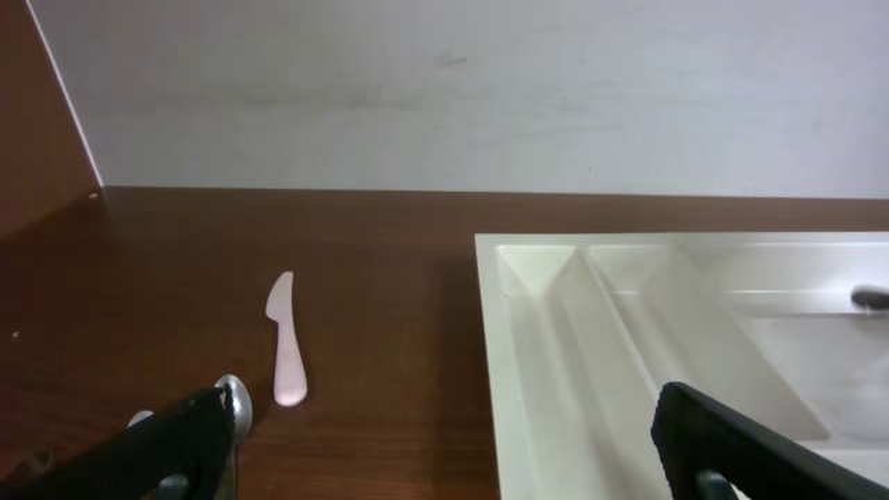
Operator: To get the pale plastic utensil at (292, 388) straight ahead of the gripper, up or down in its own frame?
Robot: down
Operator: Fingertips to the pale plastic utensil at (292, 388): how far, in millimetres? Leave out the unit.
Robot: 244
